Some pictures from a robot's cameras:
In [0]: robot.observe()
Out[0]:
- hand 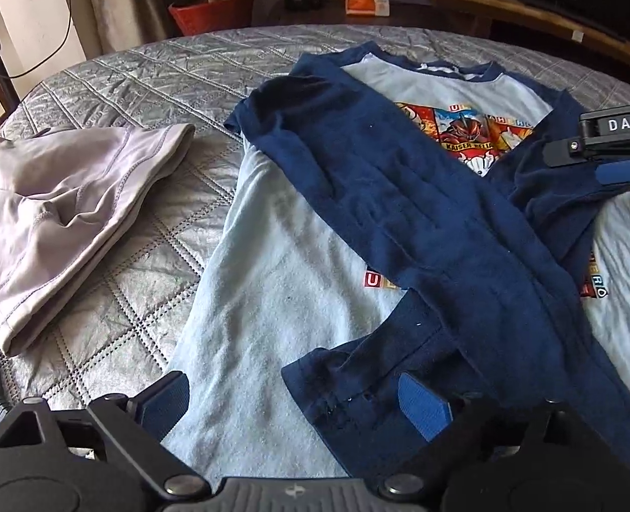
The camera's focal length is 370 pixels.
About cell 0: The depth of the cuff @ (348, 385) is 148 mm.
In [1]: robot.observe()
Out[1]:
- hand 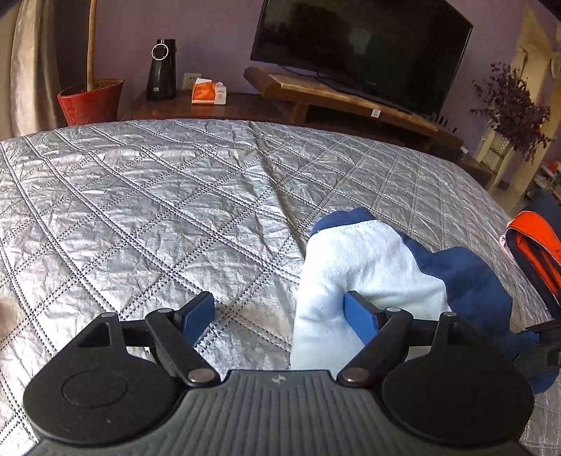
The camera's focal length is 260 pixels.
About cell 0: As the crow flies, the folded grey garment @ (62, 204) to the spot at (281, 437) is 213 mm.
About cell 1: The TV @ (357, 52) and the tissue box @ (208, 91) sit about 467 mm from each other.
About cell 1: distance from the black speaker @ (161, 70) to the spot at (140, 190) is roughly 593 mm
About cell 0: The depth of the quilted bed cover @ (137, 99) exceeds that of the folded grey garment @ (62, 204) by 120 mm.
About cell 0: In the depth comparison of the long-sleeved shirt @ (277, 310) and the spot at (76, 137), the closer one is the long-sleeved shirt @ (277, 310).
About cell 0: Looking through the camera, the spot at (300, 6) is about 870 mm away.
